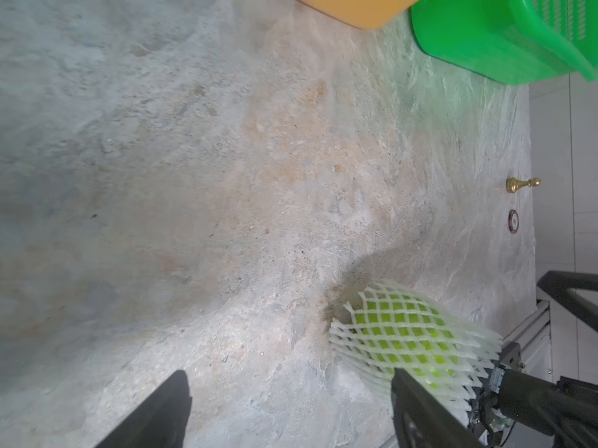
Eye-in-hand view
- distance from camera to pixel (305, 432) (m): 0.188
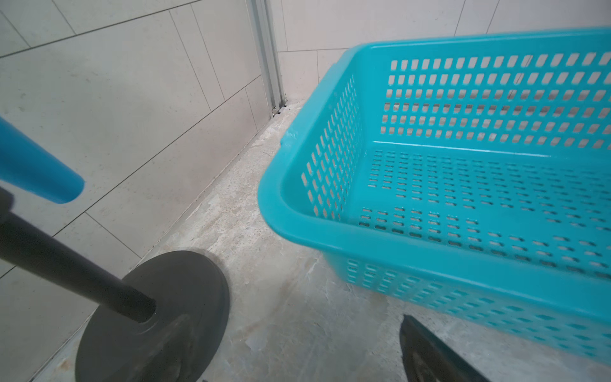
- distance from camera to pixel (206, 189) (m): 0.317
